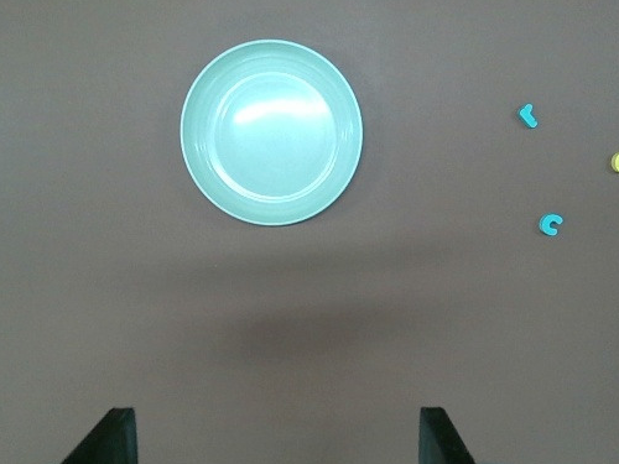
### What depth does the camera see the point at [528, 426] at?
Close to 0.597 meters.

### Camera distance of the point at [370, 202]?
Roughly 0.555 meters from the viewpoint.

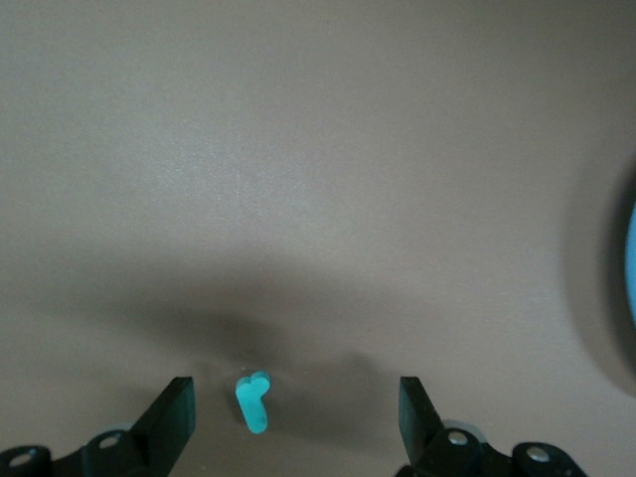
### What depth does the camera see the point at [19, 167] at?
Close to 0.168 meters.

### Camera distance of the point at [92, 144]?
Roughly 0.174 meters from the viewpoint.

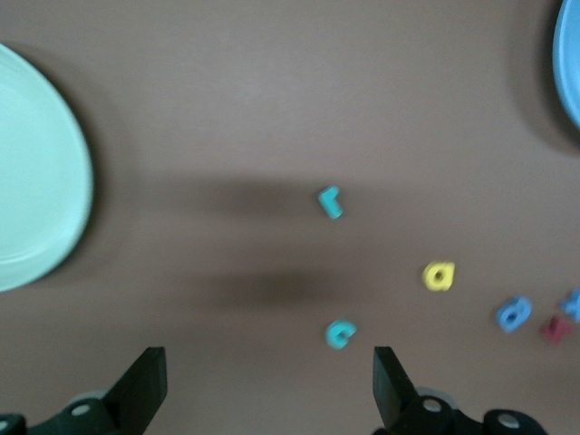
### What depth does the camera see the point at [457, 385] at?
Close to 0.365 meters.

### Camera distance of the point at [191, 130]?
Roughly 0.287 meters from the viewpoint.

